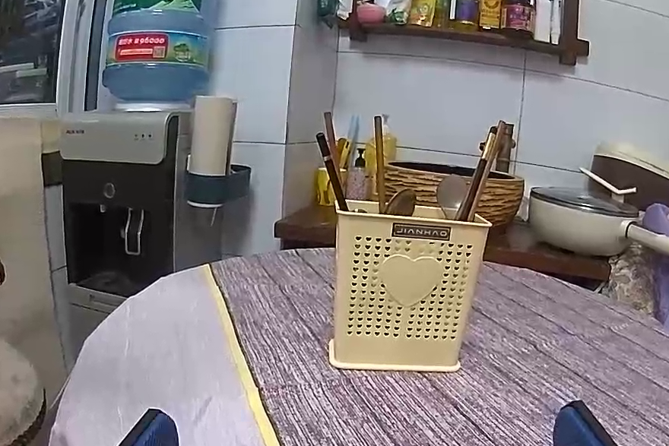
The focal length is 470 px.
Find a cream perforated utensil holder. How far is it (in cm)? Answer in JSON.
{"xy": [407, 274], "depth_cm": 42.2}
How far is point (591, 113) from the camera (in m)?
1.280
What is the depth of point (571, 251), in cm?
100.9
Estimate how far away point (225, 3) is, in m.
0.999
